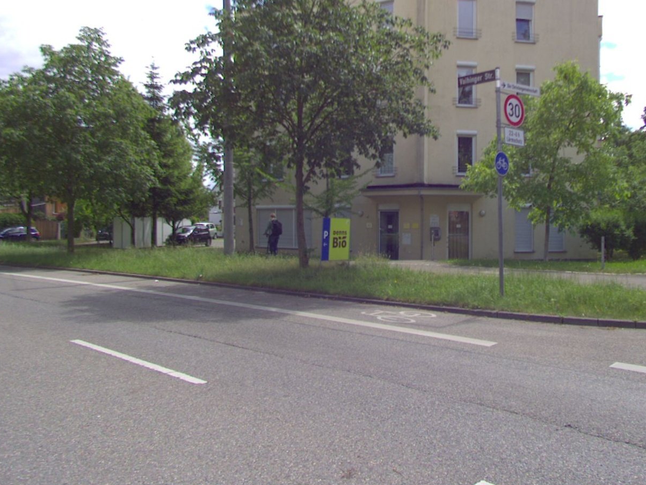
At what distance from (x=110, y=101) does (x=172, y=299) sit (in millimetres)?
15356

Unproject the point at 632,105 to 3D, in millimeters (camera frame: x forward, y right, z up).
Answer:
(15067, 9303, 3998)

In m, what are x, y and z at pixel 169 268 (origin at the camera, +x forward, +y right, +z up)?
(16.66, -4.50, -0.73)

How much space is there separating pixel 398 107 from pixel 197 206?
859 inches

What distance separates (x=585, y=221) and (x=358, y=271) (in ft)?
24.7

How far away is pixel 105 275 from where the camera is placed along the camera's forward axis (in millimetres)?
17662

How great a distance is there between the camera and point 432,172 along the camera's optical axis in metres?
22.1

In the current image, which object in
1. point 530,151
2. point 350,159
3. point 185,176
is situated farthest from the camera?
point 185,176

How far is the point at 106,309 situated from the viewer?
34.5ft

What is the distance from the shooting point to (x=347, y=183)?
65.1 ft

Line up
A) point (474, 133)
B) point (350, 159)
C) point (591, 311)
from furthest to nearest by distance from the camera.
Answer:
point (474, 133)
point (350, 159)
point (591, 311)

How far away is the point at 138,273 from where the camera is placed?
16.8 m

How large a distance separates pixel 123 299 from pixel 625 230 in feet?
57.0

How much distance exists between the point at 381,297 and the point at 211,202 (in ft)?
74.4

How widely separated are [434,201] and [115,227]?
21809 mm

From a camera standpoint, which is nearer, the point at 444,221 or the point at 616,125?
the point at 616,125

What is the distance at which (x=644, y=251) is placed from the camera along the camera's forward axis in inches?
814

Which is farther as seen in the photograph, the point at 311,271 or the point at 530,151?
the point at 530,151

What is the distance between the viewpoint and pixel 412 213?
22.5m

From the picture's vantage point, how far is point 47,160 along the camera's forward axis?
21.2 m

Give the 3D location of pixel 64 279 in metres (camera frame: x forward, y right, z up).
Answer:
(17.00, -7.63, -1.04)

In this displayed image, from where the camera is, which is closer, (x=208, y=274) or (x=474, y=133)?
(x=208, y=274)

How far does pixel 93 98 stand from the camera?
2333cm
